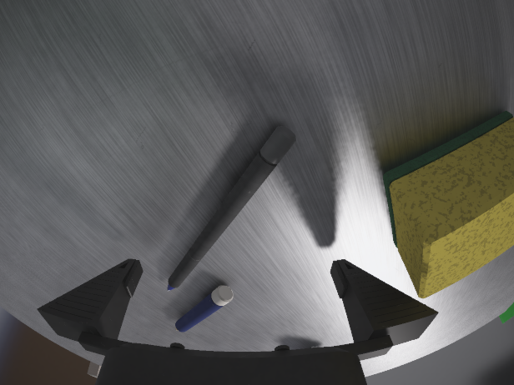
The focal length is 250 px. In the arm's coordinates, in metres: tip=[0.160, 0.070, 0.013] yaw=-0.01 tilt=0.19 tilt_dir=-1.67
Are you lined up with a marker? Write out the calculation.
Marker: pixel (205, 308)
Going straight down, the gripper lands at: (235, 257)
Offset right in the picture: about -0.021 m
Offset up in the picture: about -0.043 m
Picture right, in the arm's axes = (cos(yaw), sin(yaw)) = (cos(-0.01), sin(-0.01)) = (1.000, -0.010)
Picture up, in the arm's axes = (-sin(yaw), cos(yaw)) = (0.010, 1.000)
Move = offset right * picture right + offset up * picture up = -0.021 * (1.000, -0.010) + (-0.043) * (0.010, 1.000) = (-0.021, -0.043) m
Goal = tip + move = (0.160, 0.070) + (-0.021, -0.043) = (0.139, 0.027) m
Distance to move = sqrt((-0.021)^2 + (-0.043)^2) = 0.048 m
Lined up (within 0.02 m)? 0.048 >= 0.02, so no
